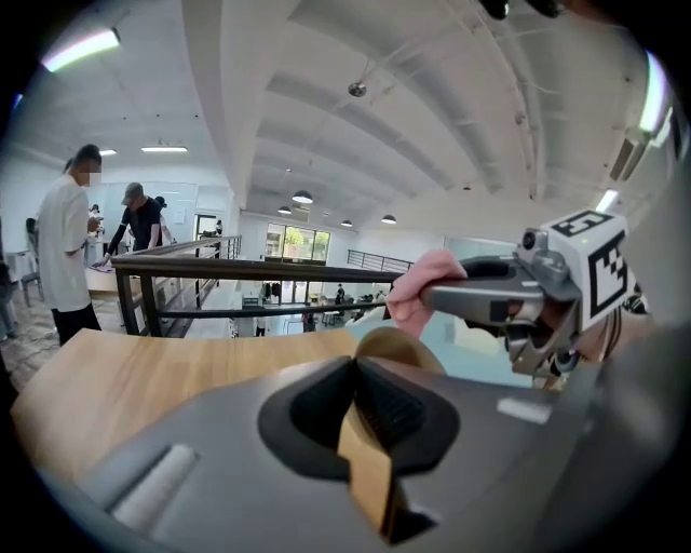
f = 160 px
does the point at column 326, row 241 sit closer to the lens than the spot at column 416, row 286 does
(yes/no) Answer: No
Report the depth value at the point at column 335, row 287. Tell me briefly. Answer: It's roughly 843cm from the lens.
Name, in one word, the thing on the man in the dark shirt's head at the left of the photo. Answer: Cap
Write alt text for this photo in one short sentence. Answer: A fisheye view from a gripper at a wooden table on an upper level, with people standing near a dark railing in a bright, white-walled room.
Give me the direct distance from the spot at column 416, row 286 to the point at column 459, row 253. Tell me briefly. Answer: About 724cm.
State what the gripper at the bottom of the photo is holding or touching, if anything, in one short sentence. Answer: The gripper is holding a tan-brown object between its black jaws.
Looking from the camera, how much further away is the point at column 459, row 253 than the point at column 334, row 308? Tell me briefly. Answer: It's 488cm farther away.
